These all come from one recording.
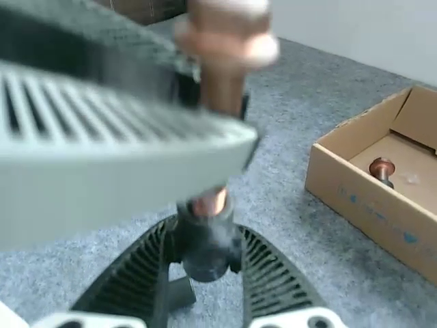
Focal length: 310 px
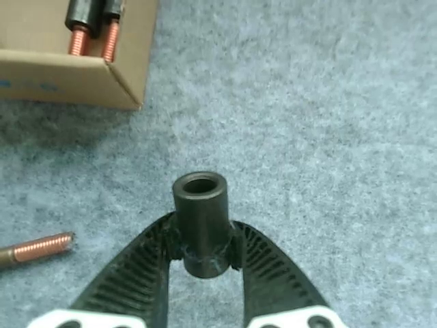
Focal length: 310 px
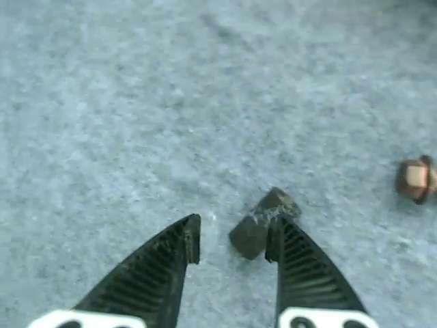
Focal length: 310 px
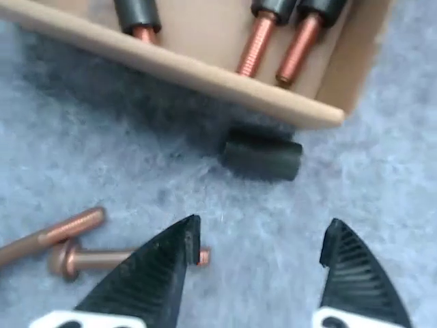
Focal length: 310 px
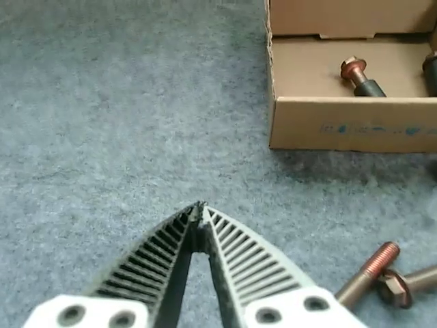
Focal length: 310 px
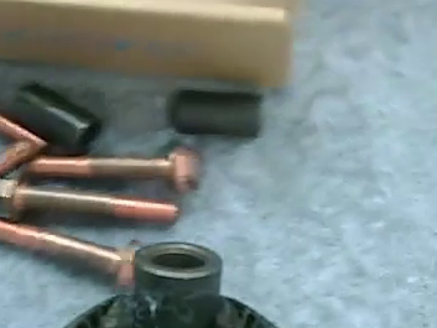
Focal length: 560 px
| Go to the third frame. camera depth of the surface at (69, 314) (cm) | 7.0 |
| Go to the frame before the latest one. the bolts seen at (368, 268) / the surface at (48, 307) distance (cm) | 16.1 |
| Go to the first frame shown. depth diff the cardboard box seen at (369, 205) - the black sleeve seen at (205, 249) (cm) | 11.8 |
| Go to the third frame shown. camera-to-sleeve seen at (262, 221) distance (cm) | 14.2 |
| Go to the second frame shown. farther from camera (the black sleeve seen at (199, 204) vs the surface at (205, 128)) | surface at (205, 128) |
